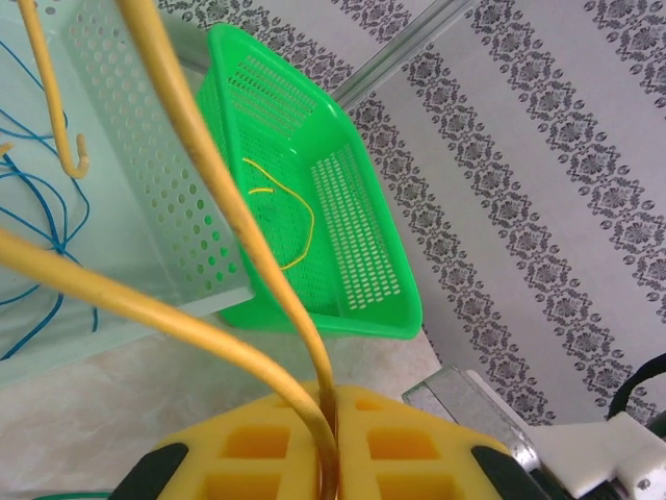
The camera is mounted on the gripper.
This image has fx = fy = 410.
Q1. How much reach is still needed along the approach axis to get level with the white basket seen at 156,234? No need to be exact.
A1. 10 in.

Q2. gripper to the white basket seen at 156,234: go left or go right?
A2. Left.

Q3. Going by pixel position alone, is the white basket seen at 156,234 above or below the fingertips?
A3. Above.

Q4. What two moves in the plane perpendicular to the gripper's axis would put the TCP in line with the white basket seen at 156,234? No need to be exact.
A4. 6 in to the left and 3 in down.

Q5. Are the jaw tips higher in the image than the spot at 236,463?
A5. Yes.

